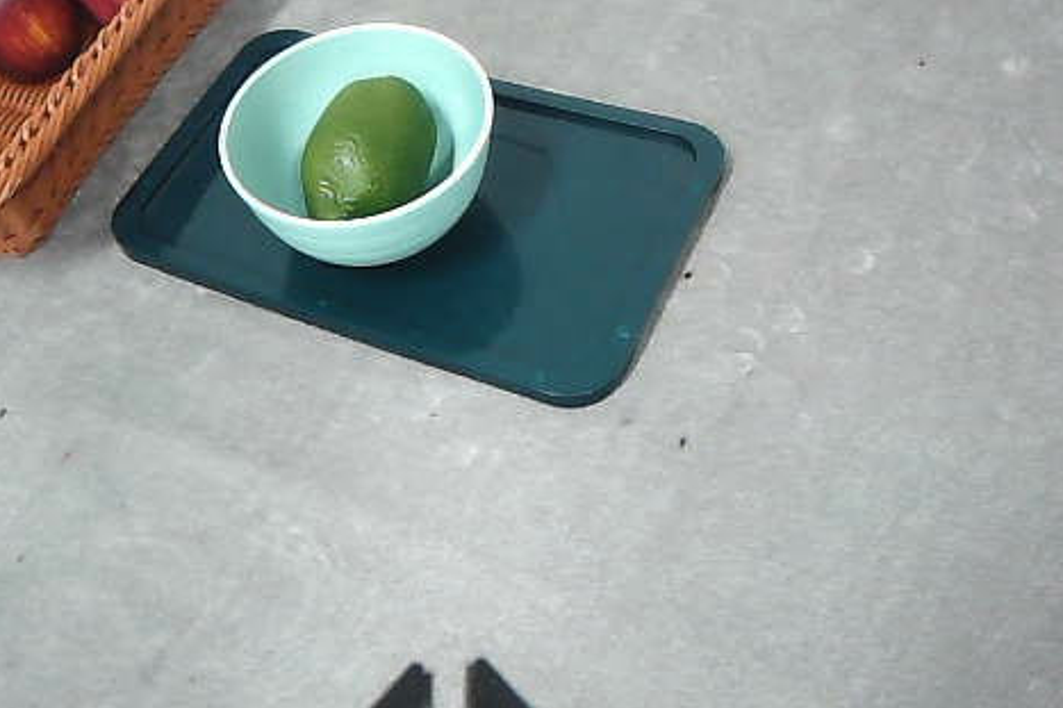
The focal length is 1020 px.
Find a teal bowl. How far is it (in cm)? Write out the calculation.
Position in the image: (278, 117)
Opposite edges: (222, 126), (486, 159)
Size in the image = √((486 - 222)² + (159 - 126)²) = 266 px
Actual size ≈ 11.6 cm
Distance from the camera = focal length × actual size / size in the image = 1020 × 11.6 / 266 = 44.5 cm
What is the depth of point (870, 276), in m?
0.436
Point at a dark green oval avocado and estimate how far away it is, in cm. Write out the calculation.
Position in the image: (365, 149)
Opposite edges: (306, 147), (435, 147)
Size in the image = 435 - 306 = 129 px
Actual size ≈ 5.7 cm
Distance from the camera = focal length × actual size / size in the image = 1020 × 5.7 / 129 = 45.1 cm
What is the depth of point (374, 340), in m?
0.450
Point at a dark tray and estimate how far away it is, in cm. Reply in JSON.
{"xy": [586, 249], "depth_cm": 45.9}
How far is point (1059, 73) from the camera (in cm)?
47.7
